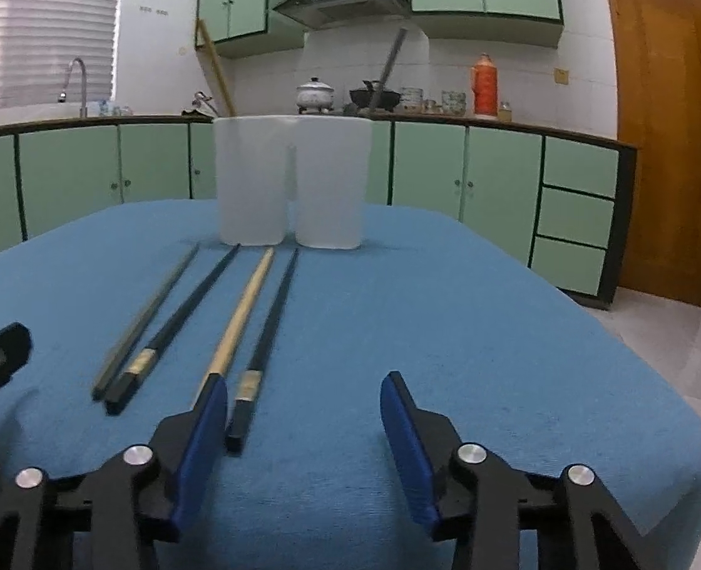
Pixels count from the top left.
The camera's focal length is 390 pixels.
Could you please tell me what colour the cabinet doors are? The cabinet doors are pale green.
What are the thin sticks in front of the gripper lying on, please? A blue tabletop
Tell me the distance from the viewpoint to pixel (x=308, y=328). Tell me briefly. Pixel (x=308, y=328) sits about 20.9 cm away.
Looking at this photo, what's the depth of the holder @ (x=253, y=181)? Tell me briefly. About 34.0 cm from the camera.
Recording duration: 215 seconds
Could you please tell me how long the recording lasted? 215 seconds
I'd like the distance from the camera to pixel (x=447, y=119). Tell me briefly. Looks like 167.0 cm.
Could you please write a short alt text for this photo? A robot gripper faces four chopstick-like sticks and two white containers on a blue table in a kitchen.
Of pixel (x=551, y=32) and pixel (x=164, y=9), which one is farther from the camera? Tell me briefly. I think pixel (x=164, y=9).
